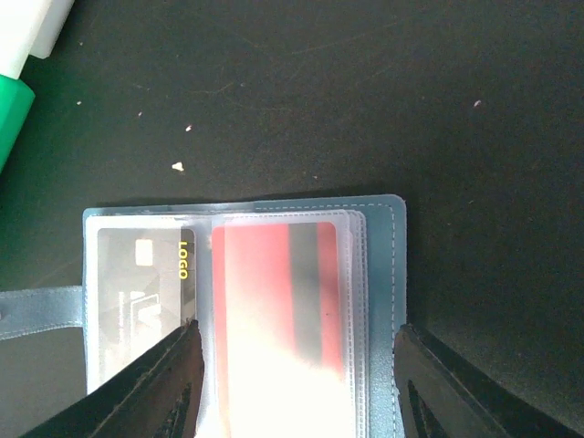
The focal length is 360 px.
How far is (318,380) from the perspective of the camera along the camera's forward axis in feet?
0.400

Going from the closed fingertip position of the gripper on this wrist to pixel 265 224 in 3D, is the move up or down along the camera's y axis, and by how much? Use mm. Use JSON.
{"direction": "up", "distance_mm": 32}

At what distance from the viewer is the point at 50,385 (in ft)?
0.656

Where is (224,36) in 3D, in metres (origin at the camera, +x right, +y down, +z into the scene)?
(-0.028, -0.080, 0.154)

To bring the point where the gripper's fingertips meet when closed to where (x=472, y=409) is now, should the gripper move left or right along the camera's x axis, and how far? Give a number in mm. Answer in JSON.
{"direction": "right", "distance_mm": 26}

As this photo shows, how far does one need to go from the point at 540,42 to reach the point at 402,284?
0.279 ft

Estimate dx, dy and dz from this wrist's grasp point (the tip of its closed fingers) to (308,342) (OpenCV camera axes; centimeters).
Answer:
(0.4, 0.9, 2.8)

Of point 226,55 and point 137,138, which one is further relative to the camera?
point 137,138

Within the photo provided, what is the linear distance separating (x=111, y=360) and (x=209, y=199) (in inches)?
3.37

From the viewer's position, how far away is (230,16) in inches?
6.03

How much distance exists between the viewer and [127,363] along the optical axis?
15.6 centimetres

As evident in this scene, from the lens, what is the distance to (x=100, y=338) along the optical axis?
16.3cm

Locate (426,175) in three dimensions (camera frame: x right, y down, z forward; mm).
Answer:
(47, -15, 120)

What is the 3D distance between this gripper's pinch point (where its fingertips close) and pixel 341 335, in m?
0.028

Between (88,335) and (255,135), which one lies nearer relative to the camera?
(255,135)

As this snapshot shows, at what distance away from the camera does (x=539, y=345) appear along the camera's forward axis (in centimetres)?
10.7

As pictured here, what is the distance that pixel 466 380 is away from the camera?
0.200ft

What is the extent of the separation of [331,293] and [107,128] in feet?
0.475

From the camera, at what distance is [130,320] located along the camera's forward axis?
156 millimetres

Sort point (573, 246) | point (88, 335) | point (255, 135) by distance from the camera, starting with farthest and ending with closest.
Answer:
point (88, 335)
point (255, 135)
point (573, 246)

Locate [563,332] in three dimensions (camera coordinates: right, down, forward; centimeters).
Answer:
(8.1, 3.3, 10.4)

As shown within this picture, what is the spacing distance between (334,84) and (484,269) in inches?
3.27

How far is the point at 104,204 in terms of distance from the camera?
18.4 cm

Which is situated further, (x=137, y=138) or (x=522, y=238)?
(x=137, y=138)

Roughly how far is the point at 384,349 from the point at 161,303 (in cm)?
9.1

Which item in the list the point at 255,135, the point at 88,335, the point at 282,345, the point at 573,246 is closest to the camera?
the point at 573,246

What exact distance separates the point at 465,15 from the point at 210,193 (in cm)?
11.5
